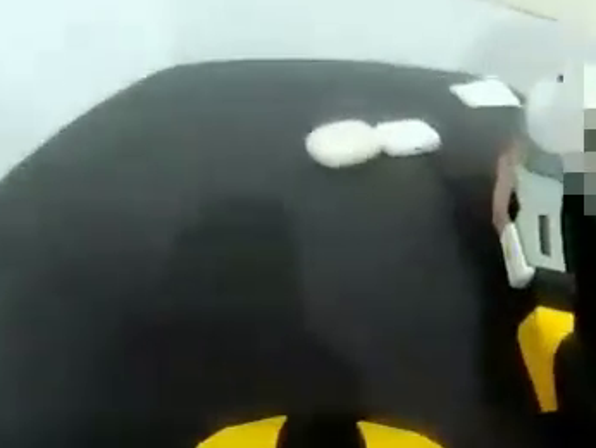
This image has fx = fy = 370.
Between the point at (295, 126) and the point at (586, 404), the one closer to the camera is the point at (586, 404).
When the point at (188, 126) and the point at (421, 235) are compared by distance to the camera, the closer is the point at (421, 235).
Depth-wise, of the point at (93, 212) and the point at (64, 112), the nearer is the point at (93, 212).
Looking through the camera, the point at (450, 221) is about 23.0 centimetres away.
